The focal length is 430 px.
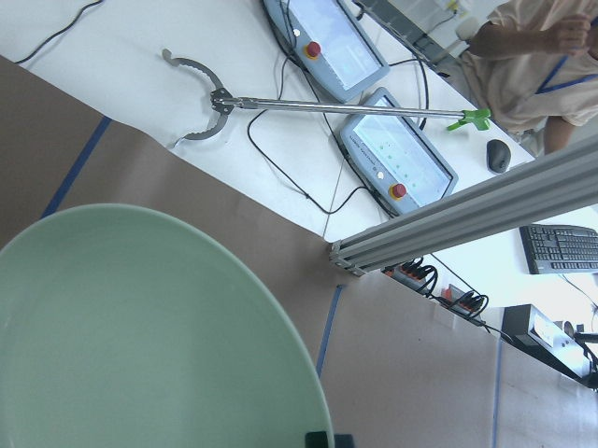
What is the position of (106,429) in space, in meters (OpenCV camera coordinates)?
(-0.087, 0.092, 0.196)

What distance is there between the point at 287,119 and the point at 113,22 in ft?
1.132

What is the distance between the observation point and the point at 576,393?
0.982 meters

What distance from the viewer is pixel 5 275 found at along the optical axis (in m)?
0.198

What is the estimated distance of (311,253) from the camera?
67.7 cm

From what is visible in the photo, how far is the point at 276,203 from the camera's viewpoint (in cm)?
80.3

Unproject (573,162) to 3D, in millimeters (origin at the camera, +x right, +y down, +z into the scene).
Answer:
(247, -58, 391)

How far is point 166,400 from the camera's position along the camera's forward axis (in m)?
0.197

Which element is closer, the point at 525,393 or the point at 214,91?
the point at 214,91

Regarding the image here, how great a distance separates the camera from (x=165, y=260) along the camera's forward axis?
0.206 meters

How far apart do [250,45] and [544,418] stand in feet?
3.177

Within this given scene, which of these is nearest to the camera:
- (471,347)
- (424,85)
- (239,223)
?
(239,223)

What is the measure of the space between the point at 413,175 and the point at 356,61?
11.47 inches

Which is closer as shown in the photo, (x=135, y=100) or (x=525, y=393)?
(x=135, y=100)

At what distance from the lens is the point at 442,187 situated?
3.439 feet

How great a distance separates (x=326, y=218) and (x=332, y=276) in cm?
19.8

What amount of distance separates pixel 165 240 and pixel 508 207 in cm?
37.2

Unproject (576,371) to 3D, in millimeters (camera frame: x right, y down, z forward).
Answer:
(706, 368, 1101)

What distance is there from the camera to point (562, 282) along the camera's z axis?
4.325 feet

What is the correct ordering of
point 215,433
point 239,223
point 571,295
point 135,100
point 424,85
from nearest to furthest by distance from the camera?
point 215,433 < point 239,223 < point 135,100 < point 424,85 < point 571,295

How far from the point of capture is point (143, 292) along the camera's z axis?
8.10 inches

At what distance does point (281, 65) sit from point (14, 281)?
0.795 meters
